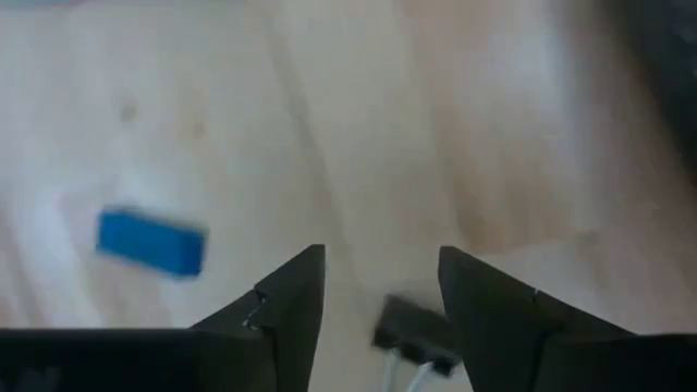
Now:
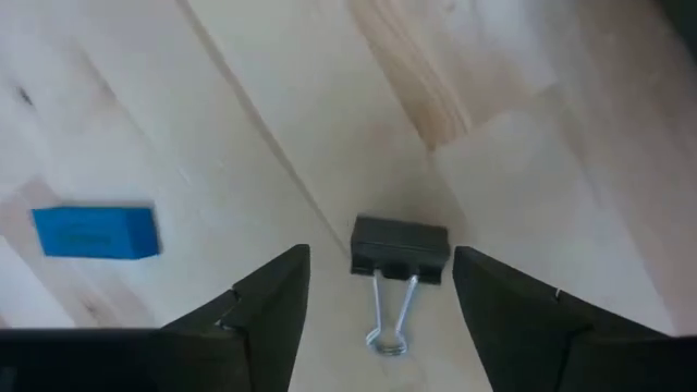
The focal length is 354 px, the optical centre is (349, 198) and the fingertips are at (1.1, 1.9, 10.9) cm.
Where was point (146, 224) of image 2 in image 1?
[195, 246]
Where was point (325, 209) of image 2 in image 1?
[361, 280]
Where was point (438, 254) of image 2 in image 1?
[451, 347]
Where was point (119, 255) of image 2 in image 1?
[163, 268]
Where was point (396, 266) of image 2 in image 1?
[413, 348]
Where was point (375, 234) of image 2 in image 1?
[399, 315]
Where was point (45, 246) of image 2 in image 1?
[99, 246]
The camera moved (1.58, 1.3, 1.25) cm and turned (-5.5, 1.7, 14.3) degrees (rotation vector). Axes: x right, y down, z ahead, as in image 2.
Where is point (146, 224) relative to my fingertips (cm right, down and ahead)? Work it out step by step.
In image 1: (195, 246)
Lens distortion: small
Corrected for the turn = (195, 246) rotated by (5.5, -1.7, -14.3) degrees = (197, 250)
Parallax in x = 197 − 146 = 51 px
Pixels from centre = 197 − 349 = -152 px
Depth = (focal length × move right − pixels from centre × move ahead) / parallax = (354 × 1.58 − (-152) × 1.25) / 51 = (559.32 − (-190)) / 51 = 749.32 / 51 = 14.7 cm
Right of the camera = (x − centre x) × depth / focal length = (146 − 349) × 14.7 / 354 = -8.4 cm
Down from the camera = (y − centre y) × depth / focal length = (224 − 198) × 14.7 / 354 = 1.1 cm
Offset = (right, down, depth) − fingertips = (-8.4, 1.1, 14.7) − (1.1, 1.9, 10.9) = (-9.5, -0.8, 3.8) cm
Between the fingers? no
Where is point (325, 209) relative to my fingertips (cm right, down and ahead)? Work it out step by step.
In image 1: (361, 280)
Lens distortion: small
Corrected for the turn = (361, 280) rotated by (5.5, -1.7, -14.3) degrees = (366, 241)
Parallax in x = 366 − 325 = 41 px
Pixels from centre = 366 − 349 = 17 px
Depth = (focal length × move right − pixels from centre × move ahead) / parallax = (354 × 1.58 − 17 × 1.25) / 41 = (559.32 − 21.25) / 41 = 538.07 / 41 = 13.1 cm
Right of the camera = (x − centre x) × depth / focal length = (325 − 349) × 13.1 / 354 = -0.9 cm
Down from the camera = (y − centre y) × depth / focal length = (209 − 198) × 13.1 / 354 = 0.4 cm
Offset = (right, down, depth) − fingertips = (-0.9, 0.4, 13.1) − (1.1, 1.9, 10.9) = (-2.0, -1.5, 2.2) cm
Between the fingers? no
